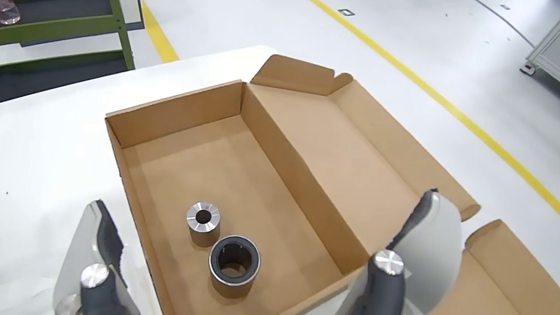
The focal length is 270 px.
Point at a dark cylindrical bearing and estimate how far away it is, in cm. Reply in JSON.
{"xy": [233, 260], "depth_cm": 29.6}
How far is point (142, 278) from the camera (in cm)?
30.8
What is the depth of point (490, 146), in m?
1.363
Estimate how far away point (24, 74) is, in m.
1.149
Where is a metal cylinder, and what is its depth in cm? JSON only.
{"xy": [204, 215], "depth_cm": 31.0}
